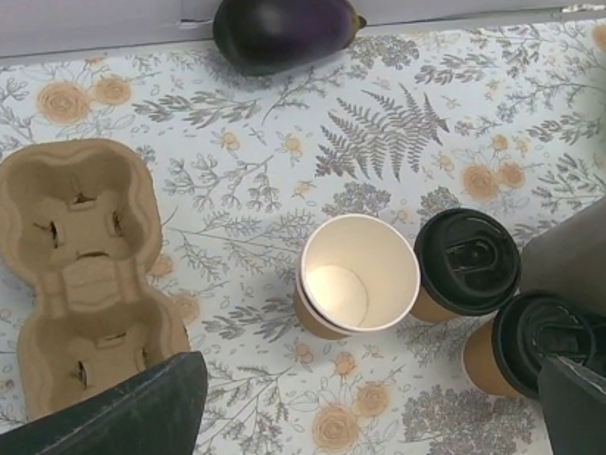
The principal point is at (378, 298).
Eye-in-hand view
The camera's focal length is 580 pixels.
Input: Please provide the camera-relative position of the black lid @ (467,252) as an (x, y, z) triple in centimeters, using the convention x right, y down, z forward.
Output: 6.8, -3.5, 44.4
Input: Locate the eggplant relative to the gripper fingertips. Express the answer as x, y, z in centimeters on the camera axes x right, y down, z forward.
Output: -8.7, -24.9, 34.0
Input: Relative to the point where the closed fingertips meet, find the position of the cup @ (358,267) along the camera axes x right, y down, z forward. Give the answer in centimeters.
Output: -1.6, -4.4, 33.9
